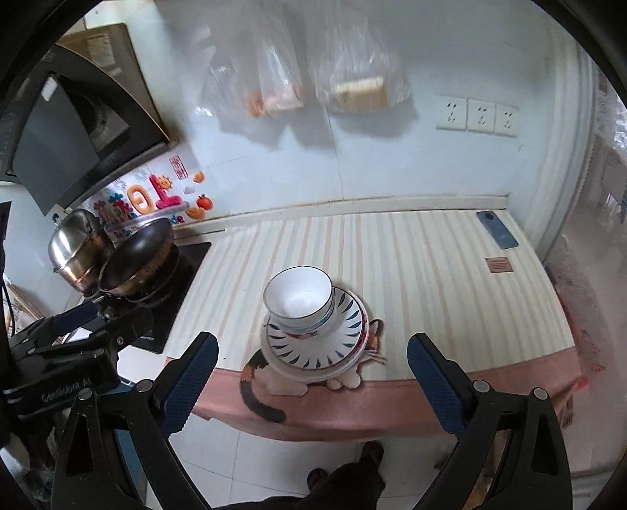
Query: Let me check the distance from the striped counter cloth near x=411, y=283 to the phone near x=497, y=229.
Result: ~13.4 inches.
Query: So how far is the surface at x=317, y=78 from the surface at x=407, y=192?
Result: ~15.6 inches.
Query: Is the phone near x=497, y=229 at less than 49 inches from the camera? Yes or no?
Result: Yes.
